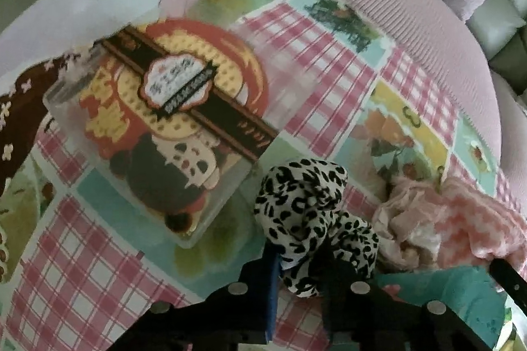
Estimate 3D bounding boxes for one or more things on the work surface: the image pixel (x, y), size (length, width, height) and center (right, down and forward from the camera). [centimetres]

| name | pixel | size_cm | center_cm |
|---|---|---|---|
| clear plastic snack package | [175, 113] | [15.0, 10.4, 6.0] | [-3.2, -5.6, 13.0] |

